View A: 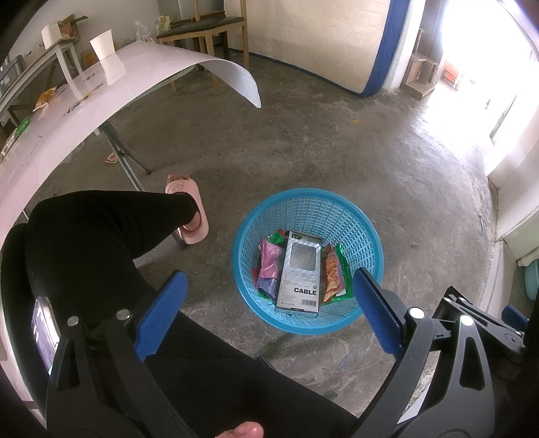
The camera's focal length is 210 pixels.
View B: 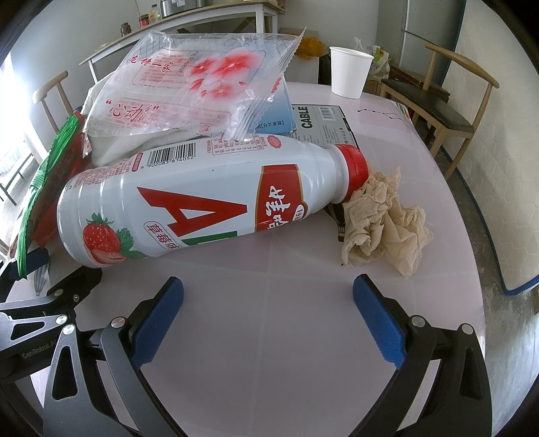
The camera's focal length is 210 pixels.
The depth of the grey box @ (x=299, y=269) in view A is forty centimetres.
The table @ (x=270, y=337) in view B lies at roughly ten centimetres from the camera.
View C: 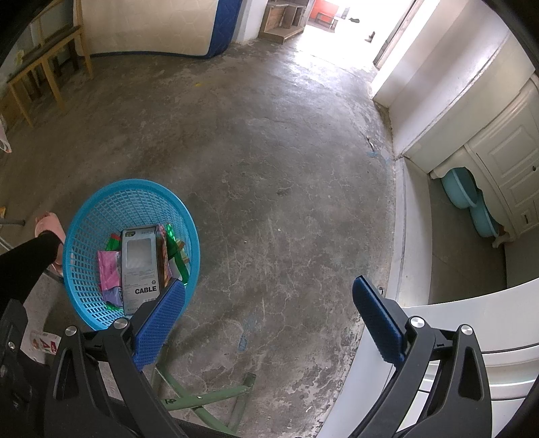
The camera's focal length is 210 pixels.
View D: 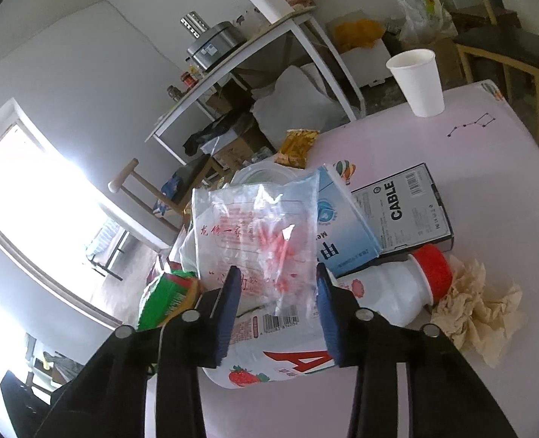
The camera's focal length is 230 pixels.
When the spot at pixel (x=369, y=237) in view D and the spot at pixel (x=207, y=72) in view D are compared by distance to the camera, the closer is the spot at pixel (x=369, y=237) in view D.
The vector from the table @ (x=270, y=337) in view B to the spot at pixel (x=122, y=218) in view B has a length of ten centimetres.
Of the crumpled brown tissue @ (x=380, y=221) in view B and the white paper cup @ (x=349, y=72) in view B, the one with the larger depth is the white paper cup.
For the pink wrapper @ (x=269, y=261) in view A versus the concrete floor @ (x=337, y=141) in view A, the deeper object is the concrete floor.
